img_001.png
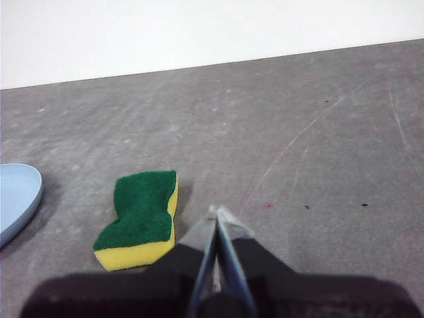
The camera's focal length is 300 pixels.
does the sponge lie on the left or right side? Left
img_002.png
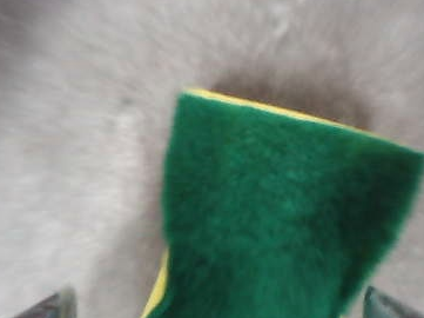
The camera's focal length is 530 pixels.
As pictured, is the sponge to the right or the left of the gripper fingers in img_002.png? Right
